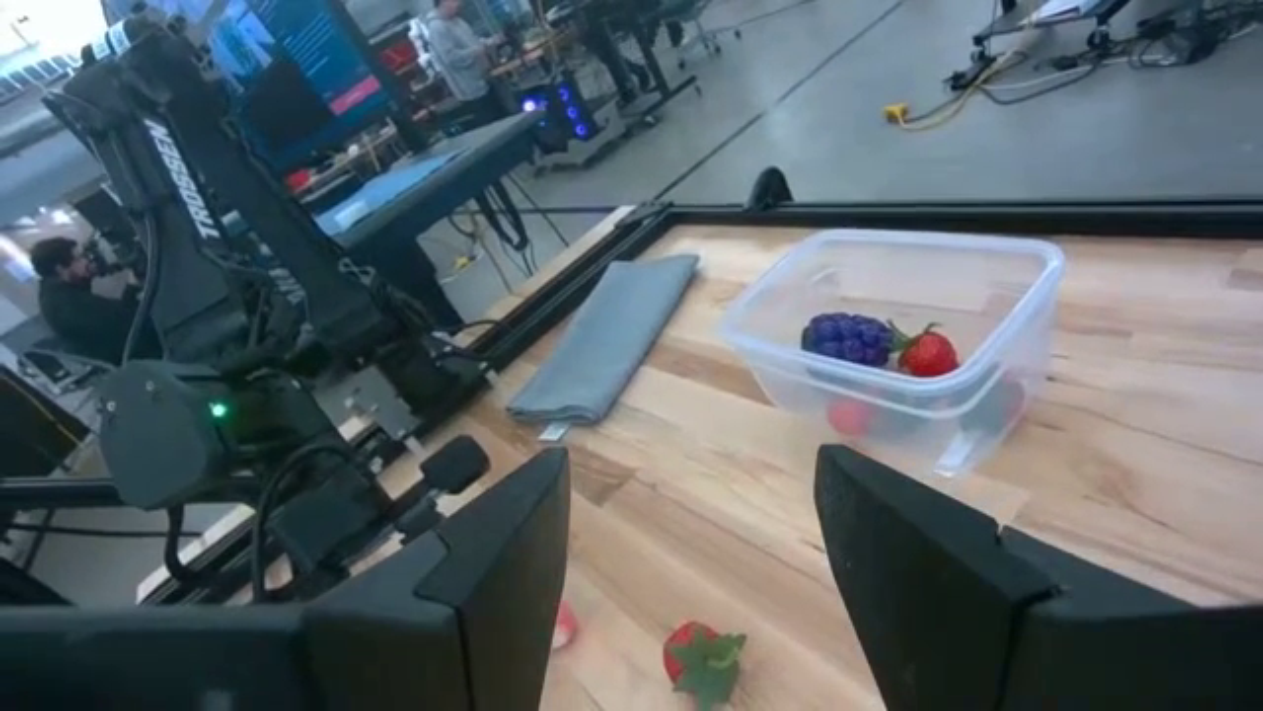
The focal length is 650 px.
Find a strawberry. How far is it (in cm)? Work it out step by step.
Location: (699, 650)
Edges: (664, 657), (735, 676)
Size in pixels = sqrt((735 - 664)^2 + (676 - 657)^2) = 73 px
Physical size ≈ 3.5 cm
Distance from the camera = focal length * physical size / size in pixels = 650 * 3.5 / 73 = 31.2 cm
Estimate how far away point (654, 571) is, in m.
0.40
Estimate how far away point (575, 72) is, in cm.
474.8
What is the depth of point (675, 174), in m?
3.68
